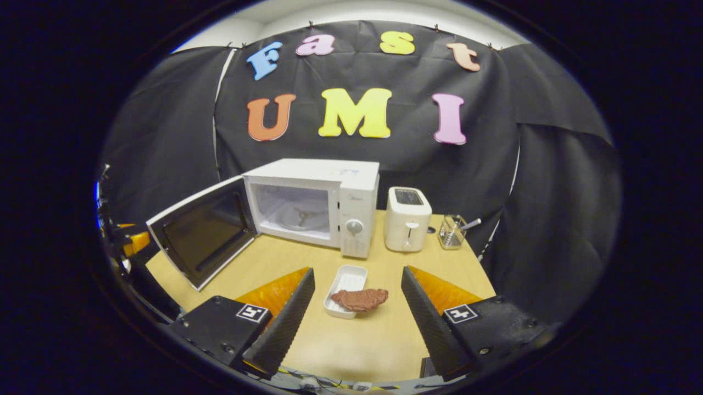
Question: How far into the scene is the small white tray at pixel [346, 282], counting from the camera? Use inches. No need to be exact.
Answer: 15 inches

Question: Nearer to camera: the point at [375, 243], or the point at [414, 142]?
Answer: The point at [375, 243]

Question: Please estimate how far the small white tray at pixel [346, 282] lies from the point at [375, 243]. Use inches. No need to be exact.
Answer: 8 inches

Question: Compute the depth of the point at [310, 126] in camera coordinates. Use inches. No need to be exact.
Answer: 31 inches

